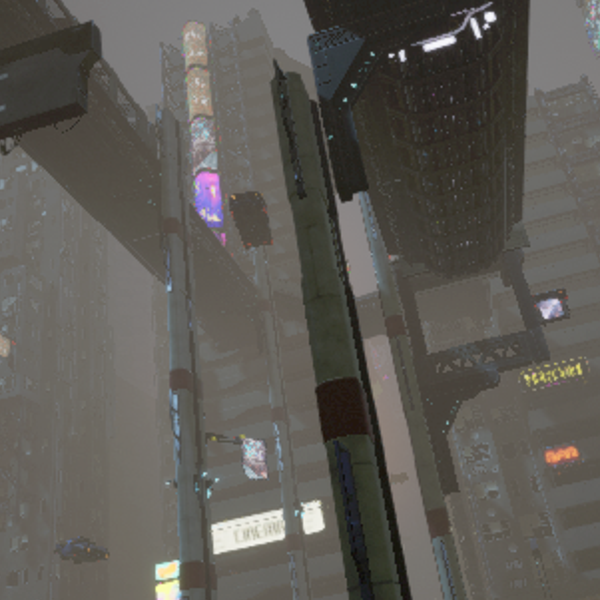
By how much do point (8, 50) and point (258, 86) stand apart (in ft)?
181

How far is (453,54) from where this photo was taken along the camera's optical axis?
16.7 m

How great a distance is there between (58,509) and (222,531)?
1970 centimetres

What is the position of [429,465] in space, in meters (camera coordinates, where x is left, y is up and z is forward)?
(-5.46, -6.96, 25.75)

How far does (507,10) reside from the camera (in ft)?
56.7

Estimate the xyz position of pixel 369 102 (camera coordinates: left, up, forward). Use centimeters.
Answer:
(-219, 587, 1960)

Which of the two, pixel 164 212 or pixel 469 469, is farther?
pixel 469 469

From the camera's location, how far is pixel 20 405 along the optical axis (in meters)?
64.0

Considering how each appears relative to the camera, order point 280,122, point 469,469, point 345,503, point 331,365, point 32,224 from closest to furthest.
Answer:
point 345,503 < point 331,365 < point 280,122 < point 469,469 < point 32,224

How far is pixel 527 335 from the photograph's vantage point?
28.1 metres

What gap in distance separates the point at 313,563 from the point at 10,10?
40196mm

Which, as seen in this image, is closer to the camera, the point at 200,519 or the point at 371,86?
the point at 371,86

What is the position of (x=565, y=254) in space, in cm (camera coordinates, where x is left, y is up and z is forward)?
(-2255, 378, 5231)

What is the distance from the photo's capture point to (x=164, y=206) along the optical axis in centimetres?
3635

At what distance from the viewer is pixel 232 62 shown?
77088 millimetres

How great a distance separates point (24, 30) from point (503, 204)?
2199 centimetres

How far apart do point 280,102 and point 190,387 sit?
1969 cm

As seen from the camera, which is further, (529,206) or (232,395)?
(232,395)

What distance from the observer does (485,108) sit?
1930 centimetres

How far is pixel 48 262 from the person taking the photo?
74.9 meters

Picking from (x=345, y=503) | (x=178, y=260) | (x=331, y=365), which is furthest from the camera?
(x=178, y=260)

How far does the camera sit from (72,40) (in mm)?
20961

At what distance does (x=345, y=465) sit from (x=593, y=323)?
4404 cm
